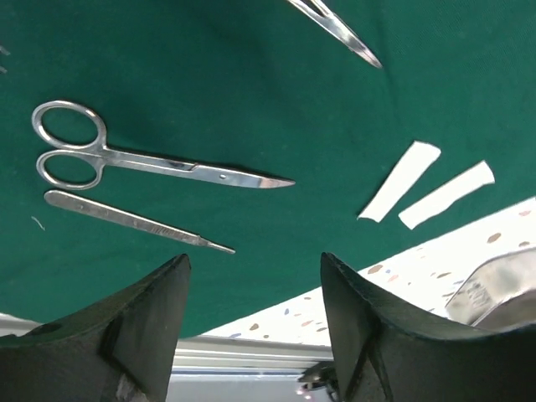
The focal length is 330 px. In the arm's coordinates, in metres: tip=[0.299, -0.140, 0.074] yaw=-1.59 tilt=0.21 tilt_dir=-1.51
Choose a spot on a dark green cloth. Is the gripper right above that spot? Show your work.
Dark green cloth: at (229, 81)
Where the gripper would land: (237, 174)
Offset right in the picture ≈ 0.000 m
Offset up in the picture ≈ 0.054 m
Picture right, in the arm's axes = (cos(yaw), sin(yaw)) = (cos(-1.59), sin(-1.59)) = (-0.019, -1.000)
Picture up, in the arm's axes = (-sin(yaw), cos(yaw)) = (1.000, -0.019)
Move = offset right * picture right + offset up * picture up = 0.000 * (-0.019, -1.000) + 0.054 * (1.000, -0.019) = (0.054, -0.001) m
Target = tip + move = (0.299, -0.140) + (0.054, -0.001) = (0.353, -0.141) m
Distance to move = sqrt(0.054^2 + (-0.001)^2) = 0.054 m
Lined up (within 0.02 m)? 0.054 >= 0.02, so no
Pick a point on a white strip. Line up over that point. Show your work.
White strip: at (477, 176)
Where the gripper would land: (237, 174)
Offset right in the picture ≈ 0.176 m
Offset up in the picture ≈ -0.034 m
Picture right, in the arm's axes = (cos(yaw), sin(yaw)) = (cos(-1.59), sin(-1.59)) = (-0.019, -1.000)
Picture up, in the arm's axes = (-sin(yaw), cos(yaw)) = (1.000, -0.019)
Move = offset right * picture right + offset up * picture up = 0.176 * (-0.019, -1.000) + (-0.034) * (1.000, -0.019) = (-0.037, -0.175) m
Target = tip + move = (0.299, -0.140) + (-0.037, -0.175) = (0.262, -0.315) m
Distance to move = sqrt((-0.037)^2 + (-0.175)^2) = 0.179 m
Already lined up (within 0.02 m)? 0.179 >= 0.02, so no
